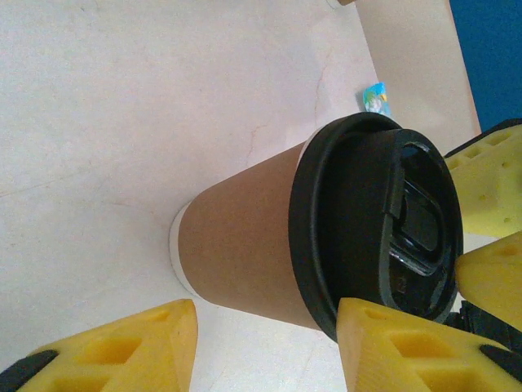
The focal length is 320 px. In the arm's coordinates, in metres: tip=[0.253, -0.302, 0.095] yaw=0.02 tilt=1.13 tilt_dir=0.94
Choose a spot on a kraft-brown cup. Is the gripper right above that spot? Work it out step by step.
Kraft-brown cup: at (244, 245)
Where the gripper would land: (124, 316)
Gap right in the image ≈ 0.009 m
Gap up in the image ≈ 0.025 m
Image right, in the arm's axes = (cos(yaw), sin(yaw)) = (cos(0.02), sin(0.02)) = (1.000, 0.020)
Image up, in the arm's axes = (-sin(yaw), cos(yaw)) = (-0.020, 1.000)
Move = gap right * image right + gap up * image up = 0.009 * (1.000, 0.020) + 0.025 * (-0.020, 1.000) = (0.008, 0.025) m
Target = tip + move = (0.253, -0.302) + (0.008, 0.025) = (0.261, -0.277) m
Length of the move = sqrt(0.008^2 + 0.025^2) = 0.026 m
Lined up (within 0.02 m)? 0.026 >= 0.02, so no
